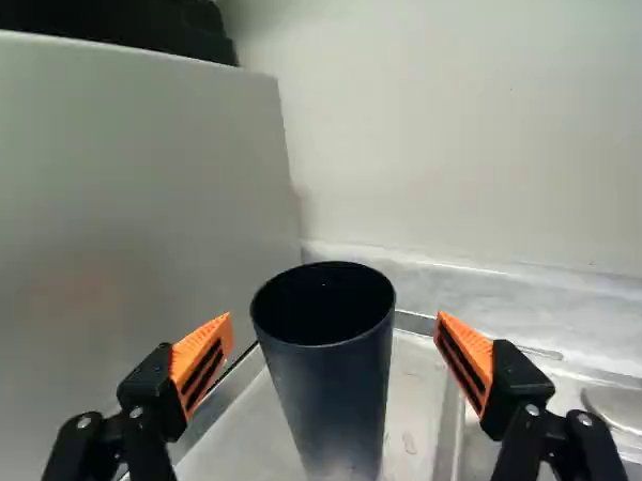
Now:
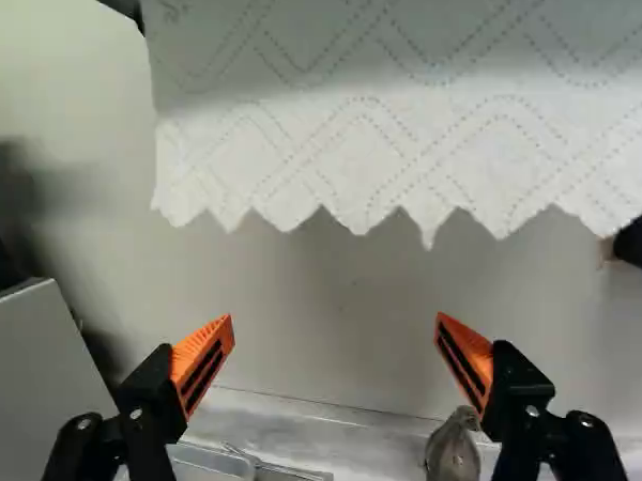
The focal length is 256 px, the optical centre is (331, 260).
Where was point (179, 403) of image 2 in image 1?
on the gripper
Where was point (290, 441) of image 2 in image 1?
[503, 310]
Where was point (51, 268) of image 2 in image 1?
hidden
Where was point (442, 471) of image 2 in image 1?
out of view
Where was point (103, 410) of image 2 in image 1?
[294, 253]
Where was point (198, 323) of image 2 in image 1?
[406, 159]
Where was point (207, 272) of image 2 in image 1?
[444, 75]
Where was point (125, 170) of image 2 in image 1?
out of view
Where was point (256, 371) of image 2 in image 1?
[467, 223]
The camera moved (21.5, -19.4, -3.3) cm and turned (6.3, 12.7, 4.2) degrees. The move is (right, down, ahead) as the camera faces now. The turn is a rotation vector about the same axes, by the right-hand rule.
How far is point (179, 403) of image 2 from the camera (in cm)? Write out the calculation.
Same point in image 1: it moves with the camera, so can't triangulate
Depth by eye ≈ 11.7 cm
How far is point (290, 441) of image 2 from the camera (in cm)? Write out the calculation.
Same point in image 1: (503, 310)
Lens distortion: small
With the camera's turn undone = (503, 310) rotated by (-6.3, -12.7, -4.2) degrees = (437, 323)
Shift in x = 437 − 290 = 147 px
Pixels from centre = 437 − 331 = 106 px
Depth = (focal length × move right − pixels from centre × move ahead) / shift = (256 × 21.5 − 106 × (-3.3)) / 147 = (5504 − (-349.8)) / 147 = 5853.8 / 147 = 39.8 cm
